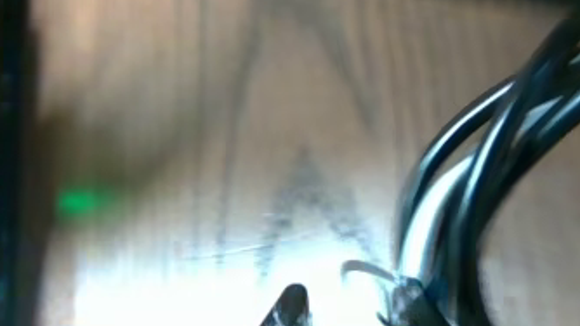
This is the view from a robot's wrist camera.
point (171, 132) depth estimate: 25.9 cm
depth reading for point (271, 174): 22.8 cm
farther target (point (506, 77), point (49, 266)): point (49, 266)
